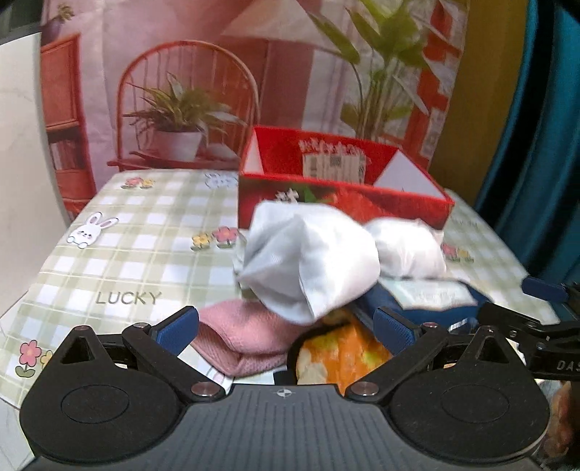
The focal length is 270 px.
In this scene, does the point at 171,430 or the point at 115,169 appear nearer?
the point at 171,430

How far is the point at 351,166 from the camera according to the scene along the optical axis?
532 mm

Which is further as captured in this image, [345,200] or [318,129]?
[318,129]

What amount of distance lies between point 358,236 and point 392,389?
19.9 centimetres

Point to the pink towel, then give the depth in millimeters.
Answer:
(239,339), 255 millimeters

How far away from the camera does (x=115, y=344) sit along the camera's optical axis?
8.2 cm

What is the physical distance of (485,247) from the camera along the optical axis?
1.603 ft

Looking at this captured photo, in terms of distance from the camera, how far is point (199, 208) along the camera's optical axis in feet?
1.555

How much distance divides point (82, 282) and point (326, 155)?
0.484 meters

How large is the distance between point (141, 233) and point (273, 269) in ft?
0.944

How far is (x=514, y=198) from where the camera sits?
0.624 metres

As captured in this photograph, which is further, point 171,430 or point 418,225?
point 418,225

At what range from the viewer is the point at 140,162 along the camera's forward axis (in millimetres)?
691

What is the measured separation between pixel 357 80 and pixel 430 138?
0.874 feet

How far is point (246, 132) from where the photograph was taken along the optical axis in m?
0.653

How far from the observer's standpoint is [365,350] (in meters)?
0.234

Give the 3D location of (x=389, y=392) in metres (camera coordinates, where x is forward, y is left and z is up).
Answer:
(0.058, -0.027, -0.038)

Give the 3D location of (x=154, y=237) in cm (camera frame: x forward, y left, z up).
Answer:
(39.9, 20.7, 1.2)
